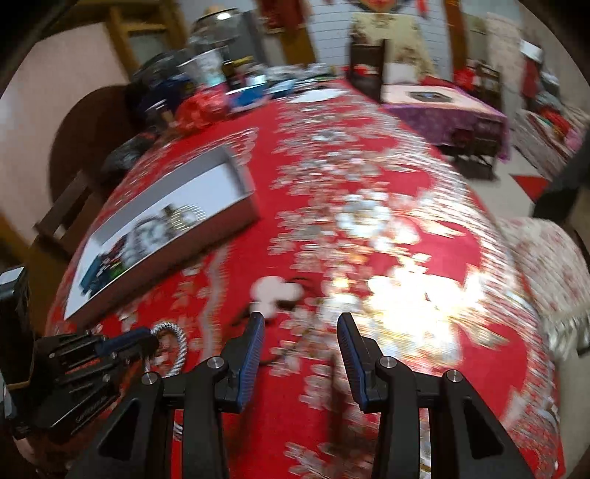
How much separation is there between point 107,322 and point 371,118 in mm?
550

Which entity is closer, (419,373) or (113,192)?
(419,373)

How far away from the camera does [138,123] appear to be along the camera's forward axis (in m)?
1.07

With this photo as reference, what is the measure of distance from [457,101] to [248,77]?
1660 millimetres

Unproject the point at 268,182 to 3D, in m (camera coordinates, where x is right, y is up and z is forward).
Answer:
(-0.038, 0.105, 0.286)

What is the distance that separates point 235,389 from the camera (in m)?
0.07

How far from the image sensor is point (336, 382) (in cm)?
13.0

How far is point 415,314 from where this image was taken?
0.14 metres

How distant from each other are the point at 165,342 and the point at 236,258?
0.11 m

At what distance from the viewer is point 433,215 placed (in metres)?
0.19

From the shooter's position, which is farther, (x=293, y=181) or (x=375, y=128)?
(x=375, y=128)

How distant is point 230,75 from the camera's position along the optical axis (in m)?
0.71

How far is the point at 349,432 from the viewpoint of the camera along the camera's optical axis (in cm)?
10.8

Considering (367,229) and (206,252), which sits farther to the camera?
(206,252)

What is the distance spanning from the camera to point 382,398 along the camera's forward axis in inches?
2.47

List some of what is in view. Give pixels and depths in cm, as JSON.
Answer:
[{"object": "pendant", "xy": [277, 291], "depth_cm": 17.3}]

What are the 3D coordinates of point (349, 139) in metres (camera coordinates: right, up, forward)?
(0.082, 0.191, 0.313)

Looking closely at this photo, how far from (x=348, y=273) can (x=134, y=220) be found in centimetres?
40.3
